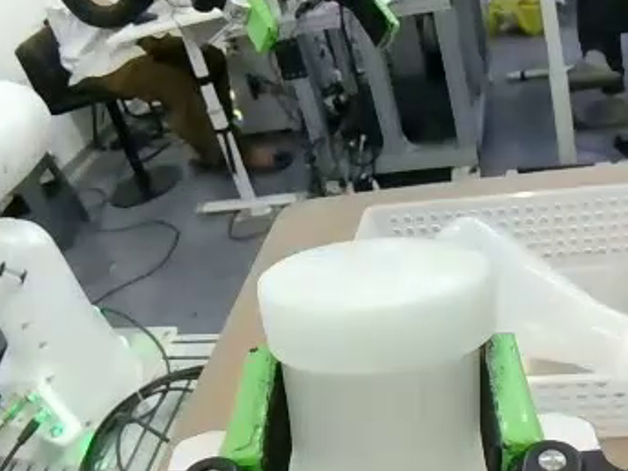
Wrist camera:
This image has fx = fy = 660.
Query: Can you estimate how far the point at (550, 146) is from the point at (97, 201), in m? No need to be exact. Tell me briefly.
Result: Around 2.2m.
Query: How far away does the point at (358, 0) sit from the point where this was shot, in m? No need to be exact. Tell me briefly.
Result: It's about 0.4m away.
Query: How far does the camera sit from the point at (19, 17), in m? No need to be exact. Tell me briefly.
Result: Looks like 3.0m.
